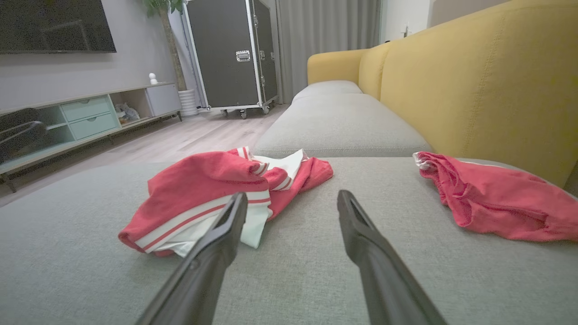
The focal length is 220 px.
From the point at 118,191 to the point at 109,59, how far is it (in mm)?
2900

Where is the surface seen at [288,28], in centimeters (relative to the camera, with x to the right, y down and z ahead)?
(-1.6, -224.6, 325.8)

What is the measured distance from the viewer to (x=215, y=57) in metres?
2.527

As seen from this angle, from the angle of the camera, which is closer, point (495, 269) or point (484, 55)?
point (495, 269)

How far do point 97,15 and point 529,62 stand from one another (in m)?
3.271

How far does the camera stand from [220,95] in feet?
8.926

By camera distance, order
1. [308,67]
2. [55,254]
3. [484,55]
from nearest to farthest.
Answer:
[55,254] → [484,55] → [308,67]

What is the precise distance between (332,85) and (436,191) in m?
2.064

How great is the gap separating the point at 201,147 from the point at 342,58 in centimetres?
190.1

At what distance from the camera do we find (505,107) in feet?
1.633

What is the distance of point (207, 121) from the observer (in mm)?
2873

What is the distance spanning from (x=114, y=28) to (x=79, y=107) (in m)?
1.269

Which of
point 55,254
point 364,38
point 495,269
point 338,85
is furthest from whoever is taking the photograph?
point 364,38

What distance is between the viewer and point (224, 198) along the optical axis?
0.852 feet

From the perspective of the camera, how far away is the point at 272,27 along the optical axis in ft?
10.744

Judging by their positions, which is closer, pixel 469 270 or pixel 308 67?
pixel 469 270

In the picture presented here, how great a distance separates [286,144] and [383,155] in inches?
11.51

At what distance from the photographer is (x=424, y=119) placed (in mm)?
762

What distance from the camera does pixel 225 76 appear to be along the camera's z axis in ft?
8.569

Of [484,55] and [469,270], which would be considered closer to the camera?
[469,270]

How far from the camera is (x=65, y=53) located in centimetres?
195.1

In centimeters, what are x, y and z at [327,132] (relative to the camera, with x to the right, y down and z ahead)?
(12.3, -15.7, 72.9)

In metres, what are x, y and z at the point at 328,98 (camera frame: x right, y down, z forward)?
(0.240, -0.500, 1.351)
